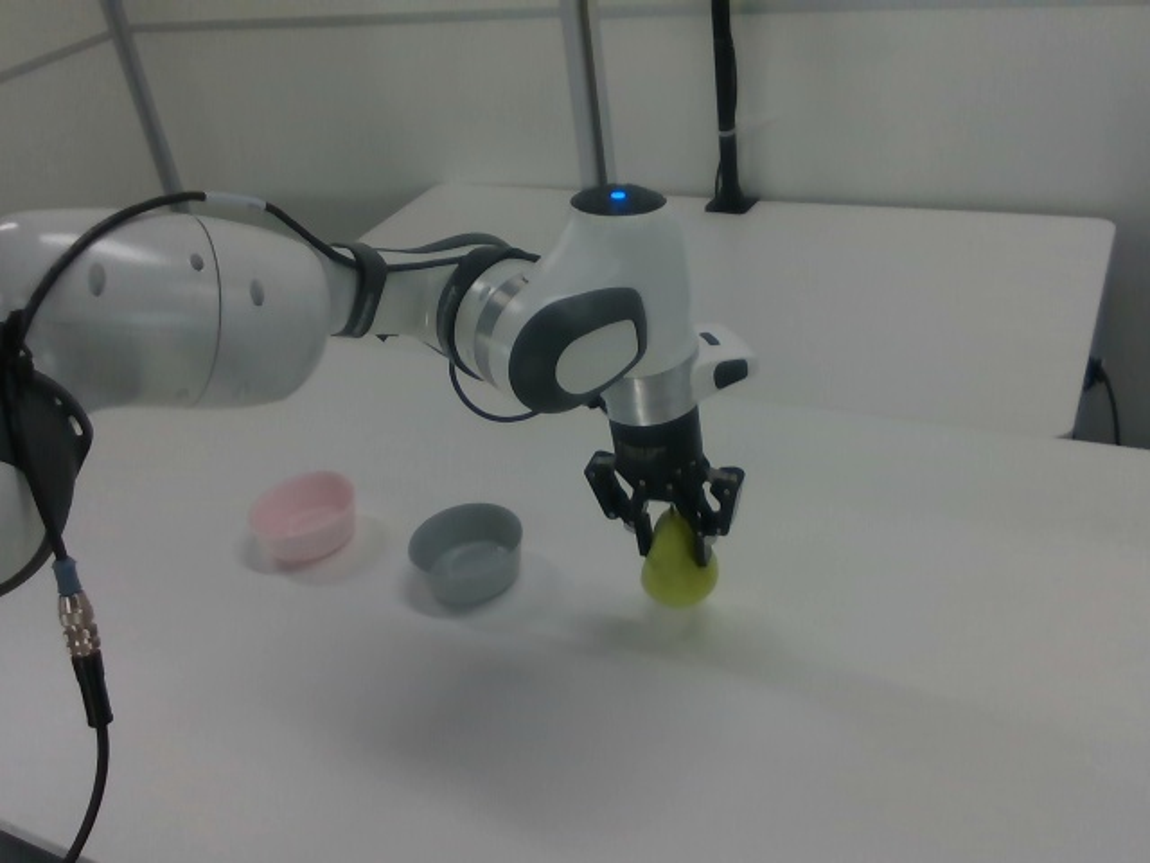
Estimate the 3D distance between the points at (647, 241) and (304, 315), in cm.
26.1
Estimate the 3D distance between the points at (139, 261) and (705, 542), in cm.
55.2
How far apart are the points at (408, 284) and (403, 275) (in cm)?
0.9
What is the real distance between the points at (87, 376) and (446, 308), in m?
0.29
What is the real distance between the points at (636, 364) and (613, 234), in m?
0.11
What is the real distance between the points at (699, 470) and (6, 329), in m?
0.54
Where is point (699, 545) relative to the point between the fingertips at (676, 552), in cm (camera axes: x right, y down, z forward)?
1.7, -1.0, -3.5
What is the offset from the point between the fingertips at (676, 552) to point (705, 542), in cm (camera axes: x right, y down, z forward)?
2.2, -1.3, -3.4
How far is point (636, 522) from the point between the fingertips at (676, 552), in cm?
5.3
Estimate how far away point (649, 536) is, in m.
1.00
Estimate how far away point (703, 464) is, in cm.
91.6
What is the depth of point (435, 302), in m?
0.81
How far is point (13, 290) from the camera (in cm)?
53.3
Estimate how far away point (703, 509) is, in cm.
95.4
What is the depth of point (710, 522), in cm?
93.9
